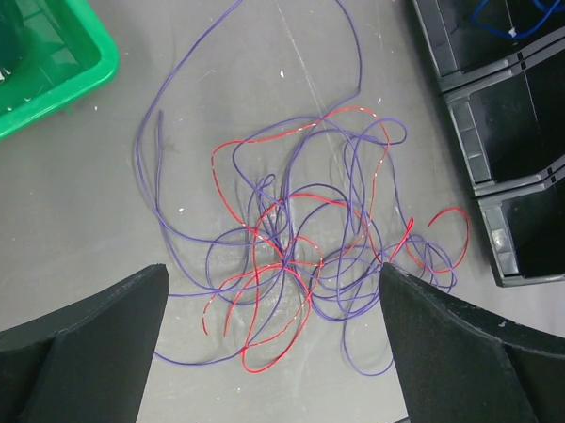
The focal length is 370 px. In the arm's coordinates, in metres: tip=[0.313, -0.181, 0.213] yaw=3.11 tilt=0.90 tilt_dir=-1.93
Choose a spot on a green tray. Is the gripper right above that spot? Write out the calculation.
Green tray: at (72, 55)
Going straight down, the gripper lands at: (192, 241)
Error right in the image ≈ -0.094 m
Error up in the image ≈ 0.148 m
Image right, in the arm's axes = (cos(yaw), sin(yaw)) = (cos(3.11), sin(3.11)) = (-1.000, 0.032)
Image up, in the arm's axes = (-sin(yaw), cos(yaw)) = (-0.032, -1.000)
Move = error right × image right + error up × image up = -0.094 × (-1.000, 0.032) + 0.148 × (-0.032, -1.000) = (0.089, -0.151) m
Goal = tip + move = (0.313, -0.181) + (0.089, -0.151) = (0.402, -0.332) m
Length of the move = √(0.089² + (-0.151)²) = 0.175 m
Lined up (within 0.02 m)? 0.175 ≥ 0.02, so no
